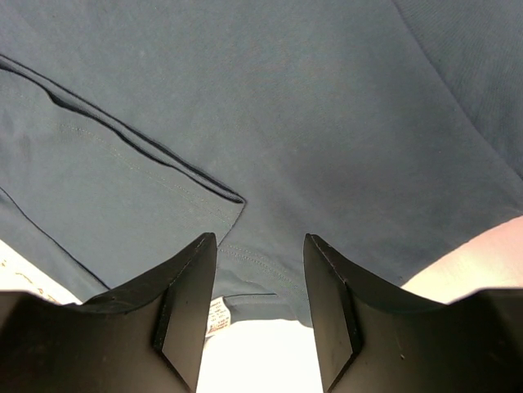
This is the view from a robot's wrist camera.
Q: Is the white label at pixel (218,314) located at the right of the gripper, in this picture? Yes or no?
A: no
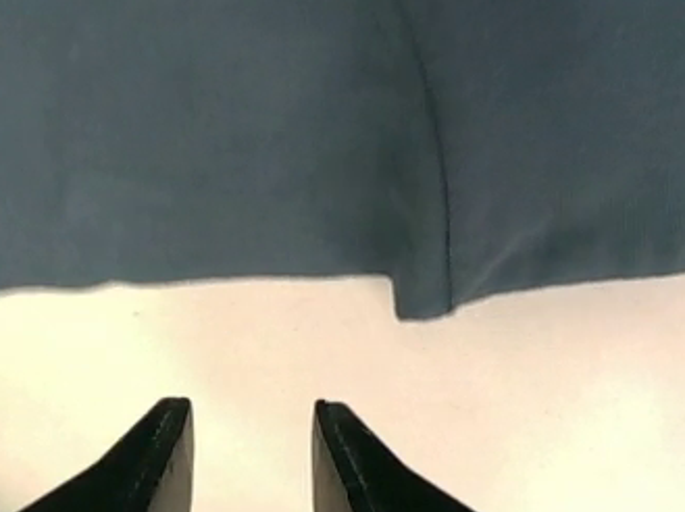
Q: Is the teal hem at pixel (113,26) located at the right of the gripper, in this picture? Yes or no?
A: no
